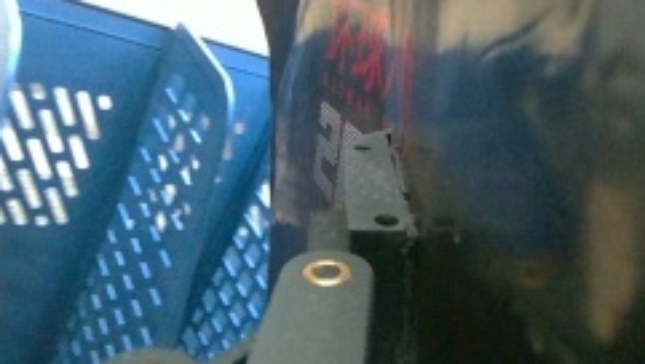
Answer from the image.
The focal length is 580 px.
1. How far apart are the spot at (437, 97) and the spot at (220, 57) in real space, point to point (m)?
0.255 metres
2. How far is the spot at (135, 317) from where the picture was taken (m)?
0.294 metres
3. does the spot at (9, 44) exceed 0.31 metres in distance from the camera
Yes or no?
no
